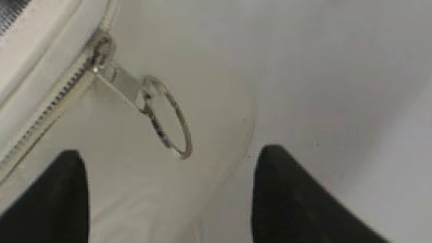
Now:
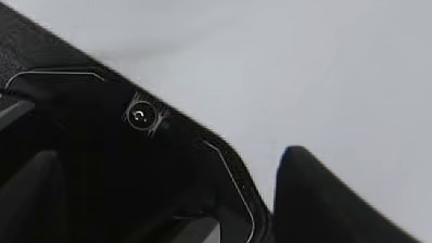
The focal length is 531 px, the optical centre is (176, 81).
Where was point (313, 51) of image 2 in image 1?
out of view
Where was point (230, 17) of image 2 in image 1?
out of view
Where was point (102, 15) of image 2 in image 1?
out of view
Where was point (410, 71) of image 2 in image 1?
out of view
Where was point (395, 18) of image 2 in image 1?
out of view
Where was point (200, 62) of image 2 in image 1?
out of view
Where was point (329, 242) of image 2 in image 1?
on the gripper
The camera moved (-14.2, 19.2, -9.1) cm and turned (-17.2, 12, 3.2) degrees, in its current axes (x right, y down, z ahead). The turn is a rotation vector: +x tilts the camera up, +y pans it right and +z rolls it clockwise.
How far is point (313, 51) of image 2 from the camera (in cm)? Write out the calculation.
Same point in image 1: out of view, so can't triangulate
Depth by eye ≈ 27.2 cm
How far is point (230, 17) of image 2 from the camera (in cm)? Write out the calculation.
Same point in image 1: out of view, so can't triangulate
Depth by eye ≈ 28.5 cm
